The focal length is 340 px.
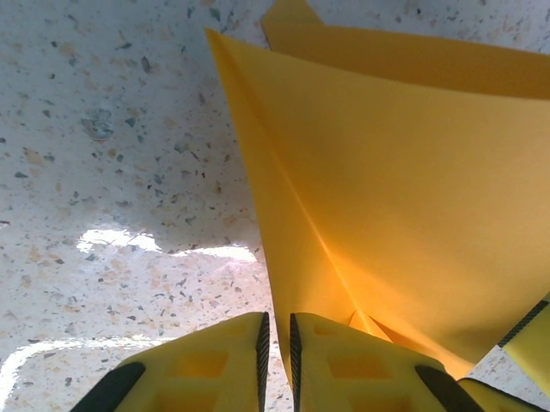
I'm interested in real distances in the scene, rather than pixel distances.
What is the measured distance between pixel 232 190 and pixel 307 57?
4.3 cm

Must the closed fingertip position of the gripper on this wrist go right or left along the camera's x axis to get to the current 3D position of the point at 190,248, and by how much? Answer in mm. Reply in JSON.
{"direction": "left", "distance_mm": 29}

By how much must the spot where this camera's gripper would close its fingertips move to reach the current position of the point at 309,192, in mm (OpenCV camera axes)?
(9, -38, 10)

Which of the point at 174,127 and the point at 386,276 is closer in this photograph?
the point at 174,127

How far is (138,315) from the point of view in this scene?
114mm

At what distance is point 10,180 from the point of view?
8.7 centimetres

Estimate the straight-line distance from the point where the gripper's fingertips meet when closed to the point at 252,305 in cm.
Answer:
3.3

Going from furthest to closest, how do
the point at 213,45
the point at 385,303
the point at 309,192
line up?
the point at 385,303, the point at 309,192, the point at 213,45

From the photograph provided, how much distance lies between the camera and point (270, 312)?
0.128 m

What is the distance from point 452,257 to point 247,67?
0.085 m

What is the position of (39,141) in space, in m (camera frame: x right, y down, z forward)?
(-0.060, -0.016, 0.084)

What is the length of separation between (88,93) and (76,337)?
3.19 inches

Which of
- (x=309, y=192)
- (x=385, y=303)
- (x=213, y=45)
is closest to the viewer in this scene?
(x=213, y=45)

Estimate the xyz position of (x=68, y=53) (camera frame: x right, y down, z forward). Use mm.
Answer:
(-49, -36, 78)

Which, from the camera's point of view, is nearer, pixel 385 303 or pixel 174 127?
pixel 174 127

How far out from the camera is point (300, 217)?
106mm

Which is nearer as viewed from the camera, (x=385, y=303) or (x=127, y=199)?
(x=127, y=199)

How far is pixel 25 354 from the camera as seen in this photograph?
0.110m

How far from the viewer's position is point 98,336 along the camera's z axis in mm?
114

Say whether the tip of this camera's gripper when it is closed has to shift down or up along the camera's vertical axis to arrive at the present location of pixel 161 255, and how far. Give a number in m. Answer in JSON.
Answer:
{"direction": "up", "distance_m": 0.018}

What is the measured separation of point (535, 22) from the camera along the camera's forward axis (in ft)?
0.337

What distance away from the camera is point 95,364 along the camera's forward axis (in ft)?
0.389

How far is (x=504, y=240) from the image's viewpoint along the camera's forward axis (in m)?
0.101

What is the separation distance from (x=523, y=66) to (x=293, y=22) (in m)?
0.068

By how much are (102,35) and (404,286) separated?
0.379 feet

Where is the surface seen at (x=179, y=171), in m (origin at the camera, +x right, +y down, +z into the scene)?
(-0.028, -0.010, 0.096)

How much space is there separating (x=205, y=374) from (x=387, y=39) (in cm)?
9.4
